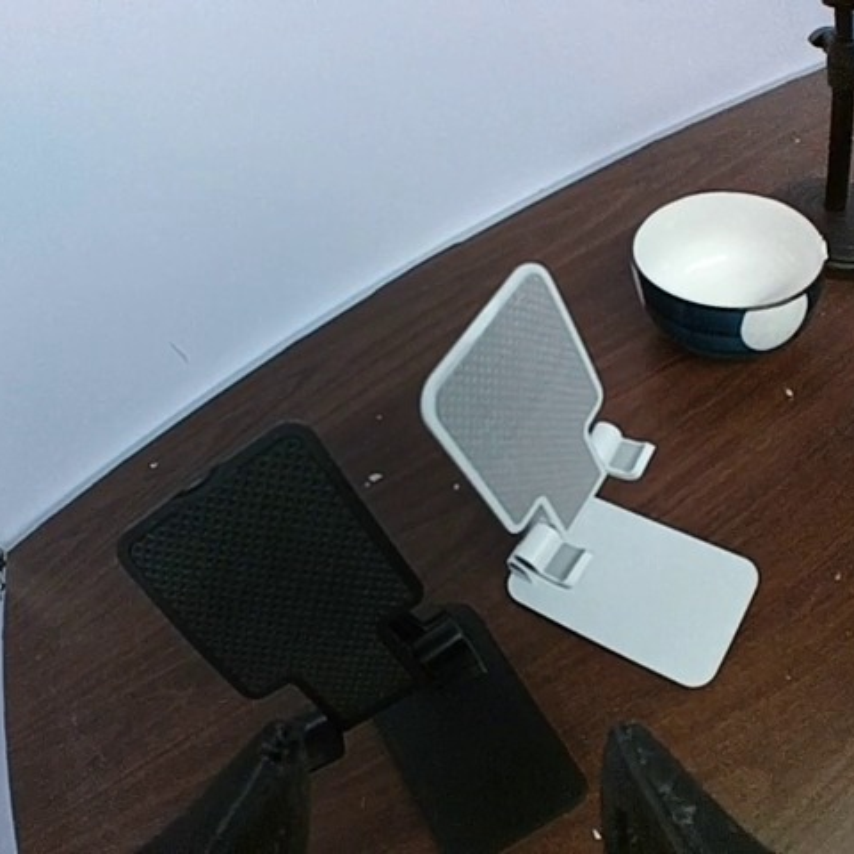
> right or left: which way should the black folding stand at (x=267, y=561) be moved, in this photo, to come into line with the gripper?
Right.
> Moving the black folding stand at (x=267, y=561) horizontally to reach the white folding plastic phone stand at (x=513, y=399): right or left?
Right.
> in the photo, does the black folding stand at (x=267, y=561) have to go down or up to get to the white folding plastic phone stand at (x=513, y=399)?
Up.
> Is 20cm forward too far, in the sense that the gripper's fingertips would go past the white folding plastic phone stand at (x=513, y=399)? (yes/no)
Yes.
